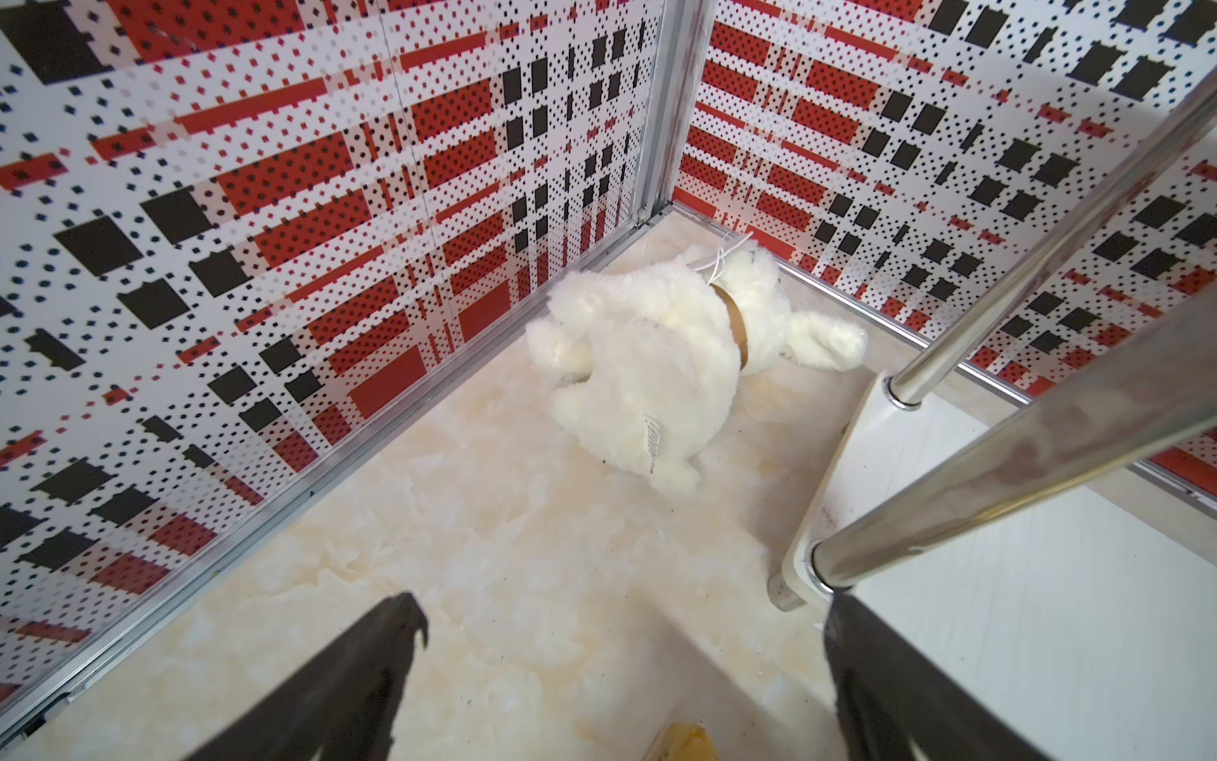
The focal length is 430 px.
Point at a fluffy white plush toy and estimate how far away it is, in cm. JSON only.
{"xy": [648, 342], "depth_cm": 26.8}
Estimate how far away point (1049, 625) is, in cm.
25.1
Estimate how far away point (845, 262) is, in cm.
52.7
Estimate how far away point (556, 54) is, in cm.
35.0
